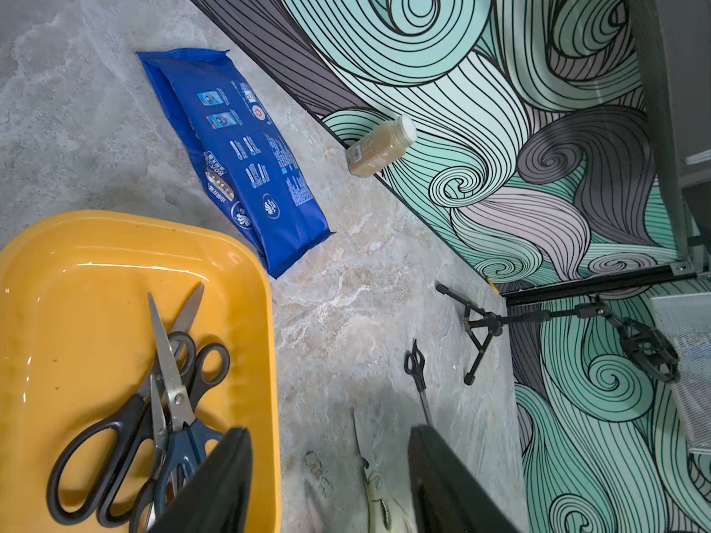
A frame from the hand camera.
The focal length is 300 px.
sideways move needed to align with the scissors near (414, 359), in mm? Answer in JSON. Use signs: + is left.

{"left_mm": -139}

What's the approach-axis offset to the scissors near (414, 359) from the fingertips, in mm? Answer in JSON.

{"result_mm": 315}

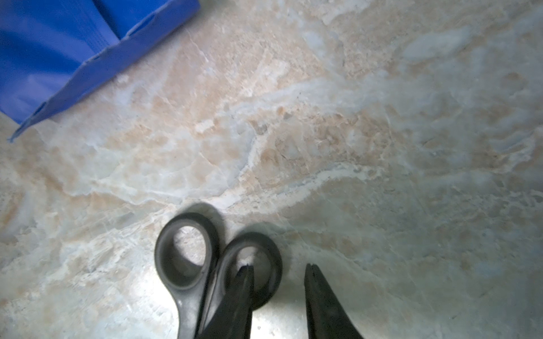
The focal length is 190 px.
sideways move needed to align with the scissors near (198, 292), in mm? Answer in JSON. Positive means left.

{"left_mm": 38}

